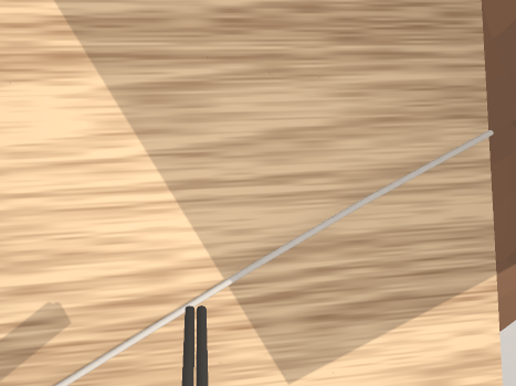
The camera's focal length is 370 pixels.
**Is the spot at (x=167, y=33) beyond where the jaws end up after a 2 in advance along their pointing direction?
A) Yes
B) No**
A) Yes

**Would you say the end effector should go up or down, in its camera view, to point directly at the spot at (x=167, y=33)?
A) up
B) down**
A) up

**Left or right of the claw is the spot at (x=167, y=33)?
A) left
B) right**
A) left

